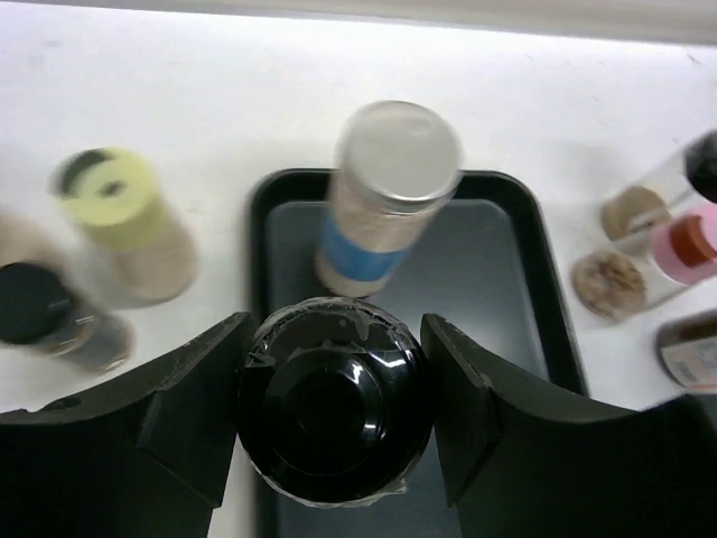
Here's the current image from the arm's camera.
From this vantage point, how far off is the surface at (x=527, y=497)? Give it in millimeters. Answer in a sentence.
That's 64 mm.

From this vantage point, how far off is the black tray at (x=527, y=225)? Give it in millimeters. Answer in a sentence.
That's 370 mm.

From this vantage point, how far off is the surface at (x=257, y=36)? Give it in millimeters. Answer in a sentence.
That's 412 mm.

